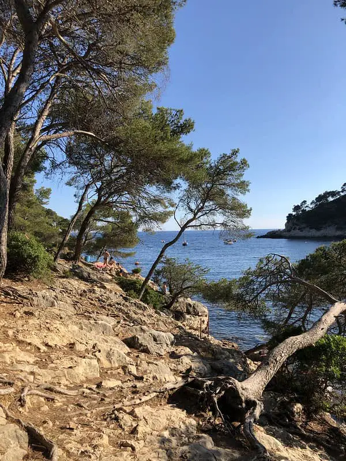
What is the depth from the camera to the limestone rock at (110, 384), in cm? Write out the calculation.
Edges: (97, 387), (121, 381)
Actual span across the view ≈ 33.7 cm
Span in the image = sqrt((121 - 97)^2 + (387 - 381)^2) = 25 px
Focal length ≈ 280 px
Distance from the camera = focal length * actual span / span in the image = 280 * 33.7 / 25 = 377.4 cm
